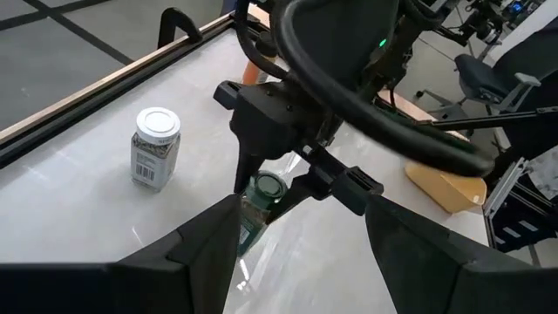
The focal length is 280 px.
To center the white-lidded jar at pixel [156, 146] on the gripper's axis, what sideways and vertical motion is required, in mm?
You'd move 145mm left and 35mm down.
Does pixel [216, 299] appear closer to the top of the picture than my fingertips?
No.
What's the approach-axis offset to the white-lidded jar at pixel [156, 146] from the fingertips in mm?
194mm in the pointing direction.
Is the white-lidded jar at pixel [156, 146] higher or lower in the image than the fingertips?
The white-lidded jar at pixel [156, 146] is higher in the image.
